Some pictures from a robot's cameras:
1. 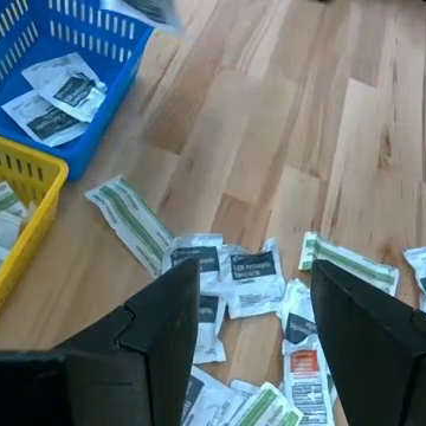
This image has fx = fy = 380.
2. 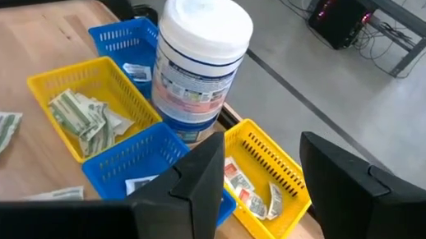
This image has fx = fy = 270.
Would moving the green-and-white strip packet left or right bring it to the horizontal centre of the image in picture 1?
right
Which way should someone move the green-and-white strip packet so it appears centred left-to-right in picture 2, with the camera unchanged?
right
